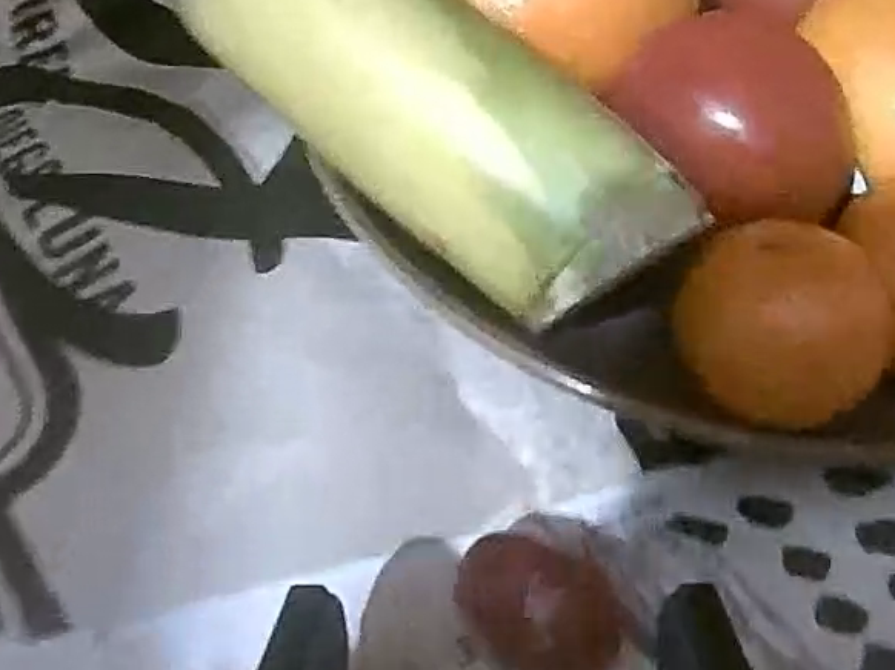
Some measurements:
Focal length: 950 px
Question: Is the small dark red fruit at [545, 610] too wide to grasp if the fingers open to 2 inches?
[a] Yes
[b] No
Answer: b

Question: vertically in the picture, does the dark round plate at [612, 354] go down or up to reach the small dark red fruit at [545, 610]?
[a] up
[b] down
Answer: b

